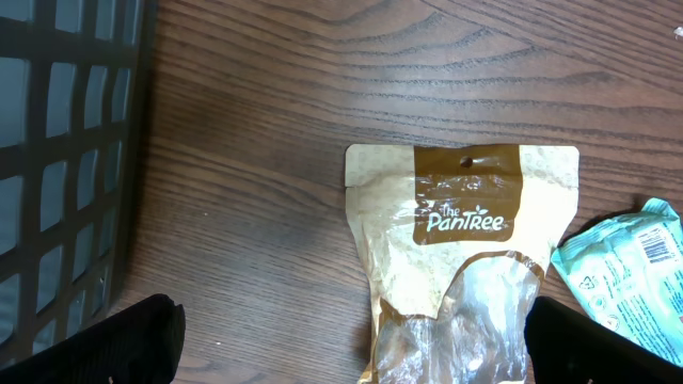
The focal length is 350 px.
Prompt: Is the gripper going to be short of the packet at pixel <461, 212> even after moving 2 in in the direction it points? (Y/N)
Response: Y

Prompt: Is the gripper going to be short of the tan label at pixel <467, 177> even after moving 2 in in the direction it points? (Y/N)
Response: Y

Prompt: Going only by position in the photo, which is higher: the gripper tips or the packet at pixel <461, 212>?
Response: the packet at pixel <461, 212>

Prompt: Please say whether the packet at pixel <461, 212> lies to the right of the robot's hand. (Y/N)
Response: Y

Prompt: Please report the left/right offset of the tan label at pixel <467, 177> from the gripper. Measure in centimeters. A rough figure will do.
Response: right: 8

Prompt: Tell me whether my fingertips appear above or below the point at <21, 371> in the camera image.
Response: above

